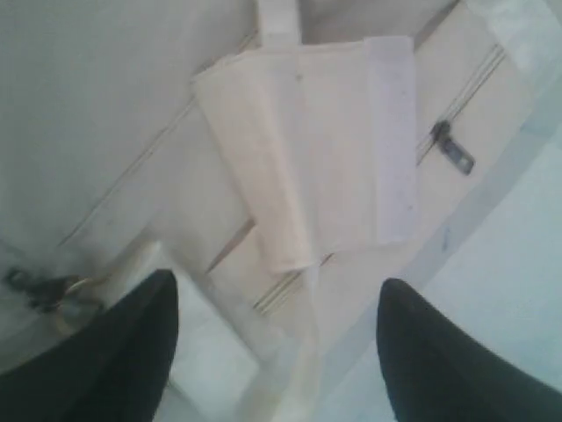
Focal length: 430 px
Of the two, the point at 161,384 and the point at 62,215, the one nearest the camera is the point at 161,384.
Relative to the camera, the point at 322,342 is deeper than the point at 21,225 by 36 millimeters.
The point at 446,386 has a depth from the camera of 78 millimeters.
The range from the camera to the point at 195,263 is 223 millimeters.
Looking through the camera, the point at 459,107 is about 222 millimeters away.
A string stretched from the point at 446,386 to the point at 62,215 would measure 178 millimeters.
